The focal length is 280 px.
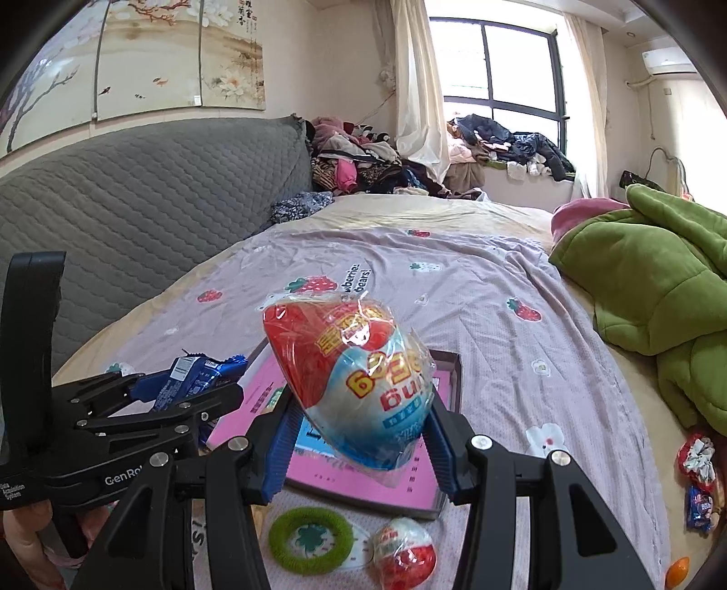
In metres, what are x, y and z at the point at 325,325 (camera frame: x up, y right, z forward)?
(-0.003, -0.012, 0.092)

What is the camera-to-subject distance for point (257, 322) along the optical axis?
0.513m

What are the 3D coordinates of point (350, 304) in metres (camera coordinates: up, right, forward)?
(0.004, -0.004, 0.099)

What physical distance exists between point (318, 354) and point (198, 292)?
681mm

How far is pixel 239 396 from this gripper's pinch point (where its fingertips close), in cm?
8.7

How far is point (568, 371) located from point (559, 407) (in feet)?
0.257

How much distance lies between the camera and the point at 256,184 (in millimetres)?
1136

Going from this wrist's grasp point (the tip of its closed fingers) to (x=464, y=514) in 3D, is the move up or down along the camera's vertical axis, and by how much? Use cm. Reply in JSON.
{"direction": "down", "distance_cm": 15.9}

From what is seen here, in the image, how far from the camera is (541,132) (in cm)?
214.3

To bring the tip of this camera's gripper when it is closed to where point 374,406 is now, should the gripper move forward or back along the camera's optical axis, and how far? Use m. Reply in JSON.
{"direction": "back", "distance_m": 0.047}

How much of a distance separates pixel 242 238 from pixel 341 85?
2.089 metres

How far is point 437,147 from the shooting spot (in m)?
1.957

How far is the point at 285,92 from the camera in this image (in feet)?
4.921

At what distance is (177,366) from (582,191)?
3.059m

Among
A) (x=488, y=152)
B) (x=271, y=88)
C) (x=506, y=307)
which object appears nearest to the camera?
(x=506, y=307)

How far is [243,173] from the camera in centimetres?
105.5

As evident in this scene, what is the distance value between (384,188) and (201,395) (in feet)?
6.008

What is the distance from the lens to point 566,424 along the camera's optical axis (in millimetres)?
268

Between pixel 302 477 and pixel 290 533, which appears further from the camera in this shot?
pixel 302 477

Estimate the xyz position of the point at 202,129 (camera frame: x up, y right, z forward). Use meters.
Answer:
(0.789, -0.664, 0.827)

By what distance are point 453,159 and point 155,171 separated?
88.95 inches

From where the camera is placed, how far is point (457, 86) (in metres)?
2.207

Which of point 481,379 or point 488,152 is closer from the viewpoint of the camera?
point 481,379

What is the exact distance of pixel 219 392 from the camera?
0.148 meters

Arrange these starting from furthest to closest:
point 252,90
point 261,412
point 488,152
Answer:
point 488,152 > point 252,90 > point 261,412

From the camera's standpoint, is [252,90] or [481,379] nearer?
[481,379]

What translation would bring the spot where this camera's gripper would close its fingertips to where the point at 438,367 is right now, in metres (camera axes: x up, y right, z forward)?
(-0.034, 0.109, 0.251)
